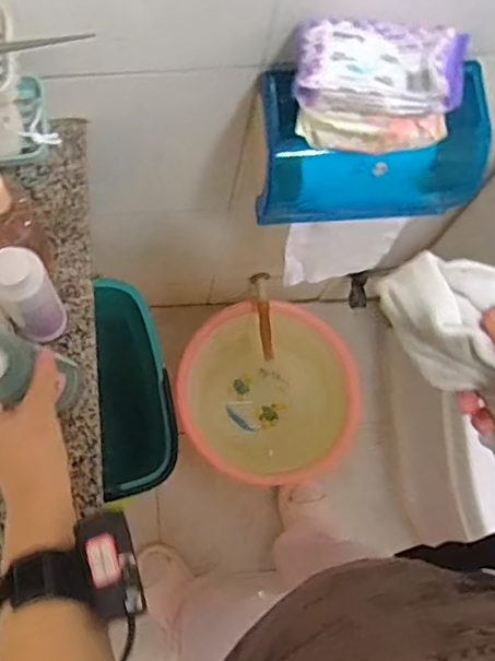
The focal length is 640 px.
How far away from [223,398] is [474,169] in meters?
0.809

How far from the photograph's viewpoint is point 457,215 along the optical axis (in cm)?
109.6

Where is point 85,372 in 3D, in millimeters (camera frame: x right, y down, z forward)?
(-171, 44, 650)

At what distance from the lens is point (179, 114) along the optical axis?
1.088 m

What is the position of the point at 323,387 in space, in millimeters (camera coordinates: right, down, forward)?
(162, 130, 1448)

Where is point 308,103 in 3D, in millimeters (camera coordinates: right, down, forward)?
(53, -209, 621)

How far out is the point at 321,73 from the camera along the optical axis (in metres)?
0.599

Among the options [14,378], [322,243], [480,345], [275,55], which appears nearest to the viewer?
[480,345]

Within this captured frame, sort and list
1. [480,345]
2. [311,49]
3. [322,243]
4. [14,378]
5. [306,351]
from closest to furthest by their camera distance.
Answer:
1. [480,345]
2. [14,378]
3. [311,49]
4. [322,243]
5. [306,351]

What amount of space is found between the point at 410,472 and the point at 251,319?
0.493 meters

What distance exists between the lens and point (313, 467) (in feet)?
4.390

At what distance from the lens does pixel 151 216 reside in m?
1.203

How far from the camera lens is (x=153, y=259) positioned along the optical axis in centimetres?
125.0

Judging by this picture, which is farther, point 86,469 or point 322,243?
point 322,243

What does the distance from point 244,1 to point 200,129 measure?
1.670 ft

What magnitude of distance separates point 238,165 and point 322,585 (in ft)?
1.905

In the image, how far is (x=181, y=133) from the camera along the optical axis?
1110 mm

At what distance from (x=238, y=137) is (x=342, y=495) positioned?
80.6cm

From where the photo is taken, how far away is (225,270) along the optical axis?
129.0 cm

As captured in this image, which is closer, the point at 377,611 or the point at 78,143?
the point at 377,611

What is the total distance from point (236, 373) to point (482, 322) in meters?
1.038

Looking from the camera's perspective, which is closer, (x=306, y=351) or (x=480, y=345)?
(x=480, y=345)

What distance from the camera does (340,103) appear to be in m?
0.614
